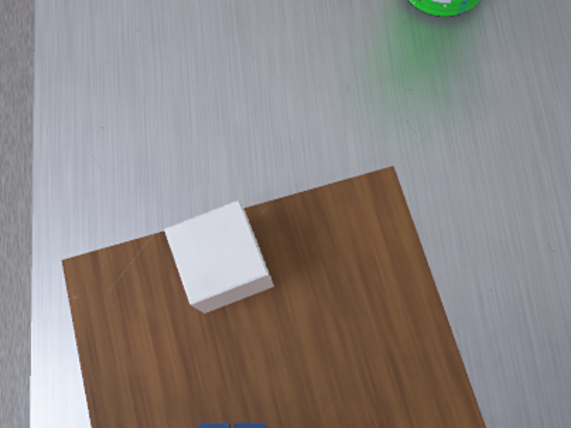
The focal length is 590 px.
| the surface at (352, 287) depth estimate | 0.328 m |
| the surface at (12, 78) camera range | 1.324 m |
| the surface at (352, 43) observed depth | 0.369 m |
| larger camera distance the surface at (194, 147) or the cube at pixel (218, 257) | the surface at (194, 147) |
